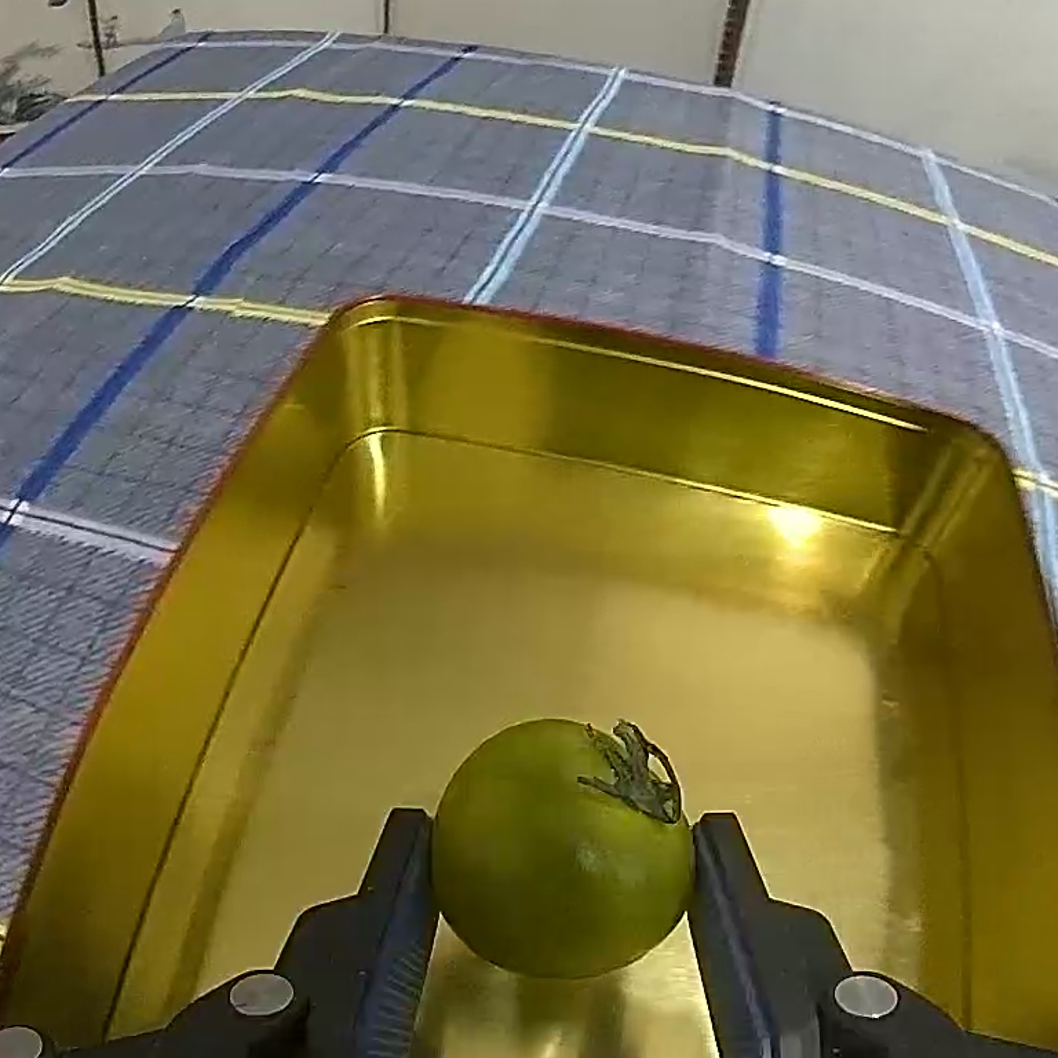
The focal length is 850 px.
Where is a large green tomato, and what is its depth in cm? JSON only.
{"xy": [558, 827], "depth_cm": 10.3}
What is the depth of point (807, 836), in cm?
18.0
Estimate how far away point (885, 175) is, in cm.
41.5
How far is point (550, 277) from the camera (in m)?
0.301
